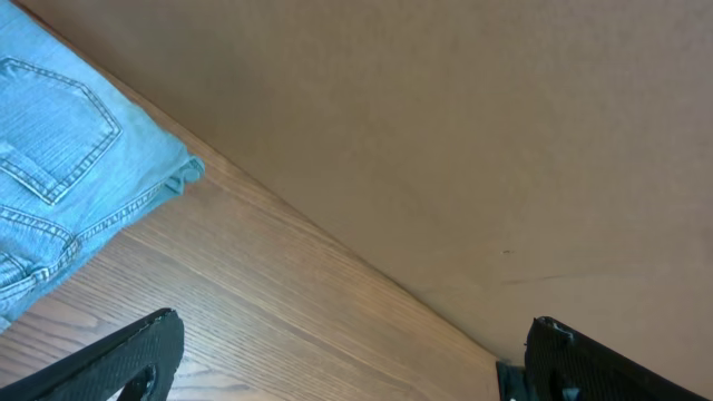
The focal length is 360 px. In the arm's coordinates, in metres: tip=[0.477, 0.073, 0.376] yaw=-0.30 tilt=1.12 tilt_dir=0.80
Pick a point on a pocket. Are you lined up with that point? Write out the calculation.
Pocket: at (60, 129)
Going straight down, the gripper lands at: (78, 367)
Offset right in the picture ≈ -0.089 m
Offset up in the picture ≈ 0.209 m
Picture right, in the arm's axes = (cos(yaw), sin(yaw)) = (cos(-0.30), sin(-0.30)) = (0.955, -0.296)
Picture up, in the arm's axes = (-sin(yaw), cos(yaw)) = (0.296, 0.955)
Move = offset right × picture right + offset up × picture up = -0.089 × (0.955, -0.296) + 0.209 × (0.296, 0.955) = (-0.023, 0.226) m
Goal = tip + move = (0.477, 0.073) + (-0.023, 0.226) = (0.454, 0.299) m
Length of the move = √((-0.023)² + 0.226²) = 0.227 m
Lined up (within 0.02 m)? 0.227 ≥ 0.02, so no
